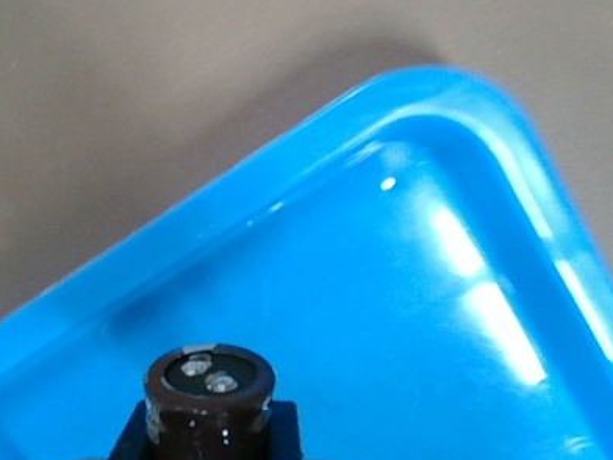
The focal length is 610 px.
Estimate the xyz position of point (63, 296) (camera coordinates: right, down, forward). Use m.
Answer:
(-0.073, 0.020, 0.176)

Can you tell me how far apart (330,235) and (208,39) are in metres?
0.075

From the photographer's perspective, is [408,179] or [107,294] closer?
[107,294]

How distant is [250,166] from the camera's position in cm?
16.9

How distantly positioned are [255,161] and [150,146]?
4.9 cm

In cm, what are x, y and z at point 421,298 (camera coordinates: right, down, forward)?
(3.9, 2.4, 21.3)

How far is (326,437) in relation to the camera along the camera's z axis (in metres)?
0.228

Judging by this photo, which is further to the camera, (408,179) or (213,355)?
(408,179)

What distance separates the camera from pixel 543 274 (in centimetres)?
19.4

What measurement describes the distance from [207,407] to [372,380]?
0.106m

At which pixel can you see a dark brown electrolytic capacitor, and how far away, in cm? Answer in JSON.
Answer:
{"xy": [208, 385], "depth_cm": 13.7}

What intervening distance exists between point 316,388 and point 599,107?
13.5 centimetres

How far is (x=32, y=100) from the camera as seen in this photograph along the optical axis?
191 mm

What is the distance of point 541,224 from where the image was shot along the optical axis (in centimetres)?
17.9

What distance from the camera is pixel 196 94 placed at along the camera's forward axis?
195mm

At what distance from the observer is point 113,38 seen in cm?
18.8

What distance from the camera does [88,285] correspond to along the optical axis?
0.175 m

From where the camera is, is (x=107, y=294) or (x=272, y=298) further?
(x=272, y=298)
